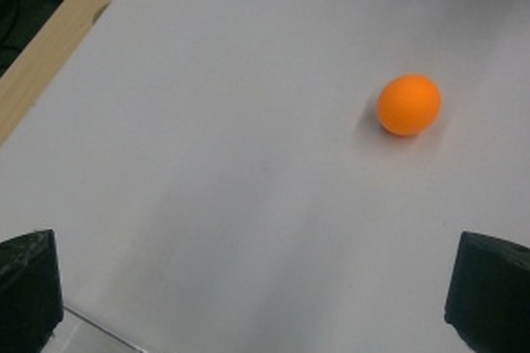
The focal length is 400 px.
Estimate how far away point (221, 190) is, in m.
0.302
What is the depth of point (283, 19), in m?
0.363
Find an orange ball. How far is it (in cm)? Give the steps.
Position in the image: (410, 97)
Edge pixels: (408, 75), (408, 135)
Size in the image = 135 − 75 = 60 px
Actual size ≈ 3.9 cm
Depth = focal length × actual size / size in the image = 400 × 3.9 / 60 = 26.0 cm
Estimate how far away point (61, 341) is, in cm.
27.5
